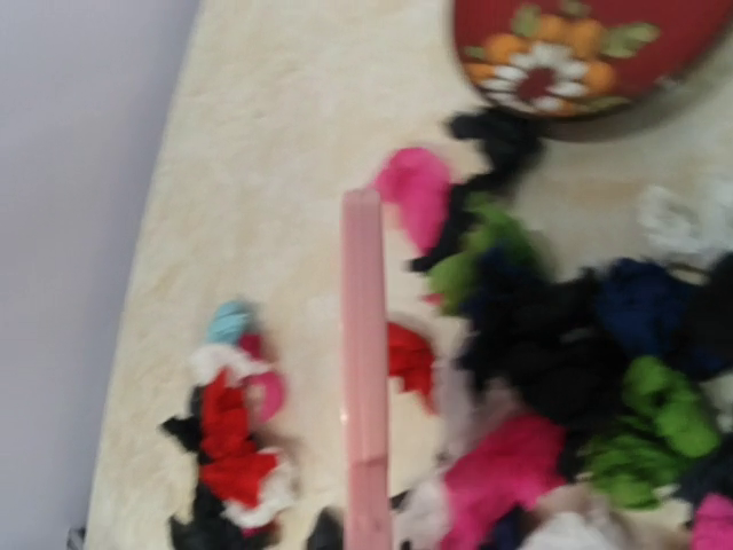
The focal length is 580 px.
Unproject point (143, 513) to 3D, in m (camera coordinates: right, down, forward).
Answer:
(-0.190, 0.209, 0.473)

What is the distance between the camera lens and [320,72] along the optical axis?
403 millimetres

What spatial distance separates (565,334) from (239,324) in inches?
9.24

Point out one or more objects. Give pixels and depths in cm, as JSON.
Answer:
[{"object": "scraps", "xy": [538, 355], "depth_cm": 19.9}, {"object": "brush", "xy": [363, 367], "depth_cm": 11.8}]

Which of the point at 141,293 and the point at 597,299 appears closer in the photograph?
the point at 597,299

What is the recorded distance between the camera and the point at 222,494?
32.0cm

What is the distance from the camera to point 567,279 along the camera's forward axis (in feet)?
0.771

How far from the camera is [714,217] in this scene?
19.4cm

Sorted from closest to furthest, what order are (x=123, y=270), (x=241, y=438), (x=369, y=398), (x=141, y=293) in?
(x=369, y=398), (x=241, y=438), (x=141, y=293), (x=123, y=270)

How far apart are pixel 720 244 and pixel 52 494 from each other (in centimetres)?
68.1

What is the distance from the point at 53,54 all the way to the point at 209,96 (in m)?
0.196

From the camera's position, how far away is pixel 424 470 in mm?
269

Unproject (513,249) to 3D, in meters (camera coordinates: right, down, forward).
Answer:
(0.065, -0.011, 0.245)

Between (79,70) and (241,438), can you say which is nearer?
(241,438)

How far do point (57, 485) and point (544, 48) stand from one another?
0.652m

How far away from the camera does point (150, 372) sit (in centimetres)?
51.2

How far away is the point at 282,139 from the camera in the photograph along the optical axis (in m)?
0.422

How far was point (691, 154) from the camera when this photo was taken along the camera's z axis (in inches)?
8.05
